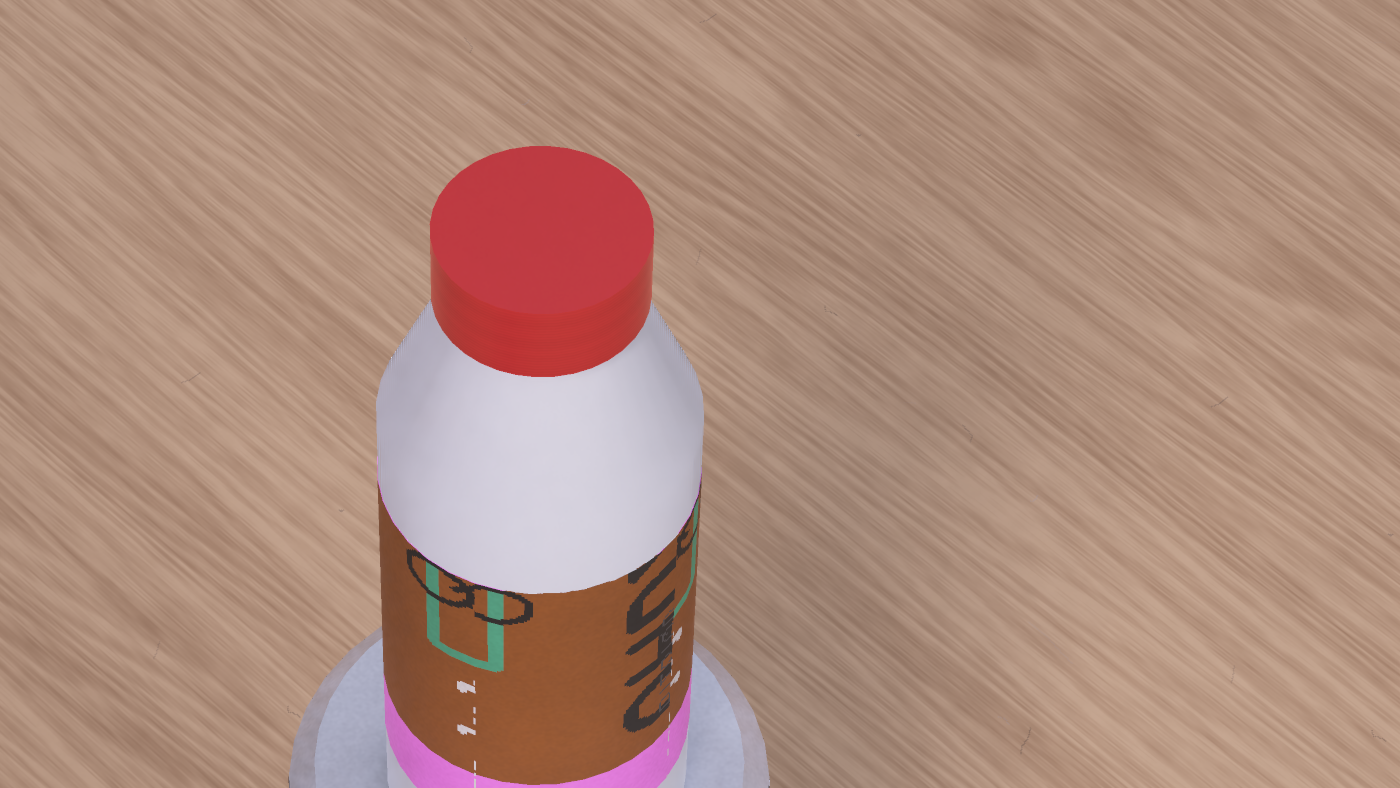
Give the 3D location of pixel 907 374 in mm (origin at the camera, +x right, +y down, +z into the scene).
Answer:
(46, -4, 1084)

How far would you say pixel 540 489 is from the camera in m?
0.660

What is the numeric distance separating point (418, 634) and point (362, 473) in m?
0.370

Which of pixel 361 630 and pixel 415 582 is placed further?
pixel 361 630

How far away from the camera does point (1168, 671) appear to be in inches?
40.72

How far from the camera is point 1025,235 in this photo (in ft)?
3.648

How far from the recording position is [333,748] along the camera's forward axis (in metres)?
0.746

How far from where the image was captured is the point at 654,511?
670 mm

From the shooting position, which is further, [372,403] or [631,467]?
[372,403]

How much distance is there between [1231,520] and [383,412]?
41.9 centimetres

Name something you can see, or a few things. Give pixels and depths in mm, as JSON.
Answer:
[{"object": "bottle", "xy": [539, 492], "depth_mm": 661}]

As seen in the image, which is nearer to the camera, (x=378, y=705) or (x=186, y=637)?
(x=378, y=705)

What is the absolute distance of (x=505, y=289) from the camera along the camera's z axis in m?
0.642

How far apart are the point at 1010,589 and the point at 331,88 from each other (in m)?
0.209

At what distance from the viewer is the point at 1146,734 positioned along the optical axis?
1024 mm

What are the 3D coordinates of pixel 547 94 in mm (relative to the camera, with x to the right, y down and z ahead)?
(-36, -70, 1135)

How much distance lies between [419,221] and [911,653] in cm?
16.2

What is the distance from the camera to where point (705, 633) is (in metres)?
1.037
